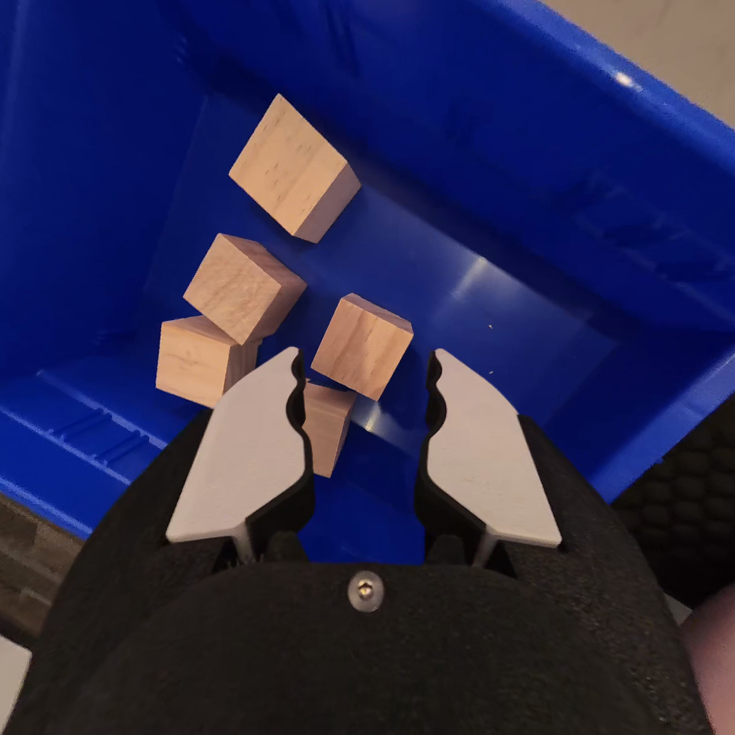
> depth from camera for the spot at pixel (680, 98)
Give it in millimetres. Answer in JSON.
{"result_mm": 66}
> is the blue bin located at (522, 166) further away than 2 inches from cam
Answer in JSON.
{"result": true}
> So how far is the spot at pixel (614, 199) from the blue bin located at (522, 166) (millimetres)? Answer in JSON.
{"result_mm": 31}
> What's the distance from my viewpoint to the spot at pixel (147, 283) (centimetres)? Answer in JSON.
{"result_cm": 20.2}
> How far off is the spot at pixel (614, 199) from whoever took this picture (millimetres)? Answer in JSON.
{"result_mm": 98}
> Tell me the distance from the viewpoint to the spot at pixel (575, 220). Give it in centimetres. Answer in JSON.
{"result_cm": 11.9}
